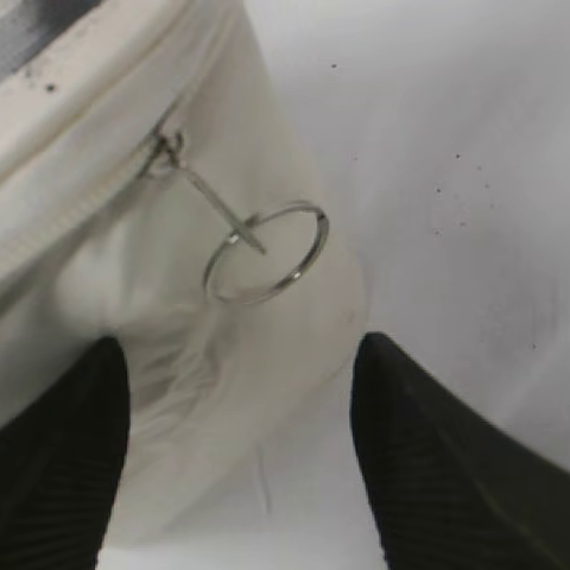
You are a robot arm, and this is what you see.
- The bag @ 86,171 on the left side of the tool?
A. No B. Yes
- B. Yes
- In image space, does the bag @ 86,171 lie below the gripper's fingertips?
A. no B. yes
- A. no
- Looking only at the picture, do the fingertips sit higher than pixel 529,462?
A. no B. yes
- B. yes
